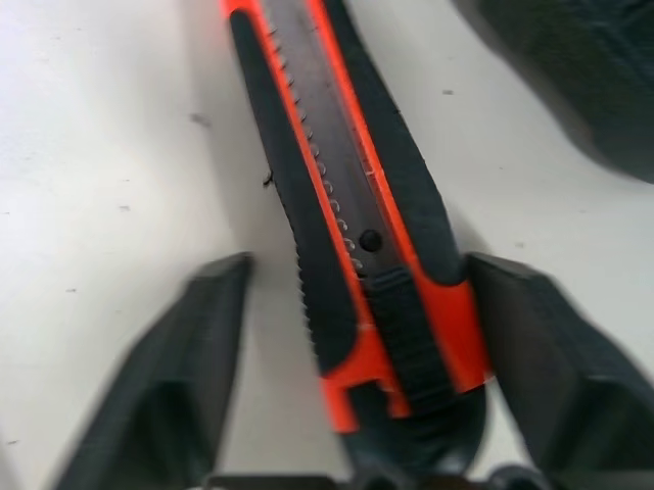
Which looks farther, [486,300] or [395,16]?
[395,16]

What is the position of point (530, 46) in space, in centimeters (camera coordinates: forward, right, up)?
(10.3, 5.3, 5.2)

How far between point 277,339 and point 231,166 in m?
0.045

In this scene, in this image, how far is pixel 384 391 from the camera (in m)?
0.084

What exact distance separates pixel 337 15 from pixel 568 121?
0.068 metres

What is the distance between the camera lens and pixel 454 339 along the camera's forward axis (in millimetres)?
84

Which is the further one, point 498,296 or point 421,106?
point 421,106

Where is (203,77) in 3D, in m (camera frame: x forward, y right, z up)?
(0.106, -0.032, 0.045)

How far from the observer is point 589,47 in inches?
3.56

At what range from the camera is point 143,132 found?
0.103 metres

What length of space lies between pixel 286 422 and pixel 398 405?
0.091 ft

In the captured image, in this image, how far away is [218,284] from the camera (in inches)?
3.25

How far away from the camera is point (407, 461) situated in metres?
0.083

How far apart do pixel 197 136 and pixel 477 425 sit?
0.095 metres

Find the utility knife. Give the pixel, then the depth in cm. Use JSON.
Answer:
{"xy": [347, 205], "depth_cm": 8.8}

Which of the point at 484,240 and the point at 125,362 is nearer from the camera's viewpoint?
the point at 125,362

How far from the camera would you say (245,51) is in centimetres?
9.6

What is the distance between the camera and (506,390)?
8.2 centimetres
